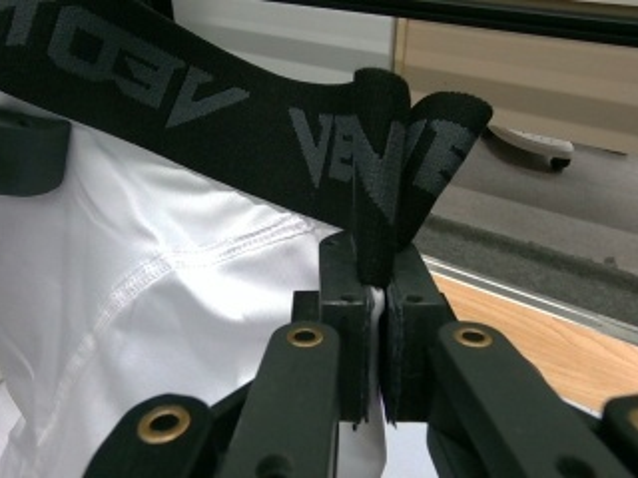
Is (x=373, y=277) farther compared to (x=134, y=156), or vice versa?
(x=134, y=156)

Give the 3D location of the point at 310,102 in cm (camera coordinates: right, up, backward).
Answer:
(-0.2, 3.2, -10.2)

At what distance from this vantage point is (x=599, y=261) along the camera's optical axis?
4.198ft

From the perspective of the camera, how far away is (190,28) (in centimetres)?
155.2

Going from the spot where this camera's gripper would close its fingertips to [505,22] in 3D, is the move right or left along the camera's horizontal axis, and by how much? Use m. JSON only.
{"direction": "right", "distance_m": 0.355}

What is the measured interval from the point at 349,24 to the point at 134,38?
4.340ft

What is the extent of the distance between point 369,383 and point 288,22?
1.470 meters

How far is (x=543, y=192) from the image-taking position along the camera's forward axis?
154.2cm

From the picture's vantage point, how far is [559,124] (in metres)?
1.191

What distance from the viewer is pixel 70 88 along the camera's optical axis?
11.9cm

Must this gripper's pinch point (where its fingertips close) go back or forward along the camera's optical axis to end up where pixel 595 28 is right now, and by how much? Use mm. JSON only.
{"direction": "forward", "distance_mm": 655}

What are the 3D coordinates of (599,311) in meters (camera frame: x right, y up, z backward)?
(0.754, -0.196, -1.147)

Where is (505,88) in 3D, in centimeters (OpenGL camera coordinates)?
(52.5, 42.3, -120.5)

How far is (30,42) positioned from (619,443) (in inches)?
5.72

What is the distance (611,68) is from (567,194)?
0.574 metres

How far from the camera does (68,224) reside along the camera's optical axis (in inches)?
4.74

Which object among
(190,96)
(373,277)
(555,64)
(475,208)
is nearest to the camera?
(373,277)

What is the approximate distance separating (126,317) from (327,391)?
0.237 feet

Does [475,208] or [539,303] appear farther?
[475,208]

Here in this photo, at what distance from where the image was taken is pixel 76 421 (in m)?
0.139

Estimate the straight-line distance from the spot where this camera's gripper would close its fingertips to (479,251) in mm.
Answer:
1311

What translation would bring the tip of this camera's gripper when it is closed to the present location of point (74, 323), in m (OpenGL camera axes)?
(-0.083, -0.019, -0.016)

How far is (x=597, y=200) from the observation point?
1501 millimetres

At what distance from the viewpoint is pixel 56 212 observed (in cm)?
12.1

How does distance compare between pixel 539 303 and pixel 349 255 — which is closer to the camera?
pixel 349 255

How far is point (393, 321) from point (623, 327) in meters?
1.293

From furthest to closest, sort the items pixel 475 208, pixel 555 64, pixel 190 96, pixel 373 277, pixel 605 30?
pixel 475 208 > pixel 555 64 > pixel 605 30 > pixel 190 96 > pixel 373 277
